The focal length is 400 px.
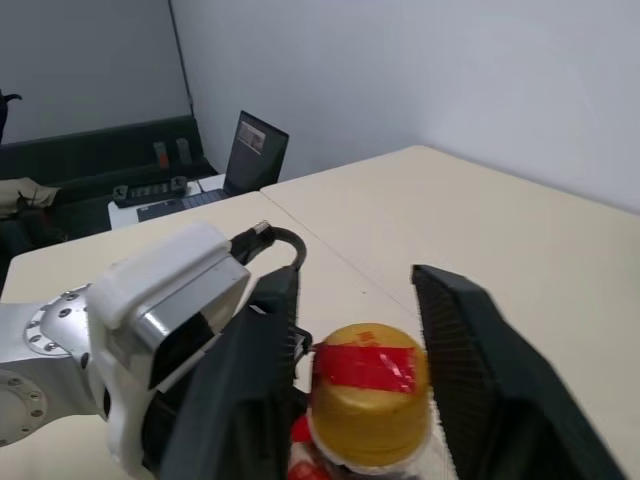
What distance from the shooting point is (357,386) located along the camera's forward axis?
0.084 m

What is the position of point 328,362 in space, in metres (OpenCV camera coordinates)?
(0.003, 0.027, 0.089)

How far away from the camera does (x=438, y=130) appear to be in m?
0.821

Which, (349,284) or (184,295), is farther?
(349,284)

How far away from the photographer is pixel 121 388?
5.05 inches

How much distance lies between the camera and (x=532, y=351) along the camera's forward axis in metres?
0.066

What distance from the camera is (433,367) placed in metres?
0.089

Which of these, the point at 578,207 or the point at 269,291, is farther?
the point at 578,207

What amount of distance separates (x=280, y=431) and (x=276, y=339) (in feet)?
0.047

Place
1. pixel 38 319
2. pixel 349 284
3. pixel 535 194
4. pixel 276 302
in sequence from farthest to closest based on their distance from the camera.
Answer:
1. pixel 535 194
2. pixel 349 284
3. pixel 38 319
4. pixel 276 302

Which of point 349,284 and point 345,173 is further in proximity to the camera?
point 345,173

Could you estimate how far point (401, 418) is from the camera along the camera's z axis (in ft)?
0.270

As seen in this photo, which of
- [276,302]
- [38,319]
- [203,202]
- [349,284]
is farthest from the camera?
[203,202]

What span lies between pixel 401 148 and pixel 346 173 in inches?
9.09

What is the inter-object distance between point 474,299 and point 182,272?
0.081 metres

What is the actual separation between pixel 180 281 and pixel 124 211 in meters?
1.012

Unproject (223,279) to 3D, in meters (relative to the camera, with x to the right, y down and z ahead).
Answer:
(-0.029, 0.012, 0.124)

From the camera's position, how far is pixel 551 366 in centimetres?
6.4

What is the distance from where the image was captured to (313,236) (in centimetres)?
55.8

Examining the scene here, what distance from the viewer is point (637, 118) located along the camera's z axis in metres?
0.521

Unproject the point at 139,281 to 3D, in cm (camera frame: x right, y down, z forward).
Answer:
(-5.0, 1.1, 11.1)

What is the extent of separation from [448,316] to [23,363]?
19.7 cm

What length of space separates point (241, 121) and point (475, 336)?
106.2cm
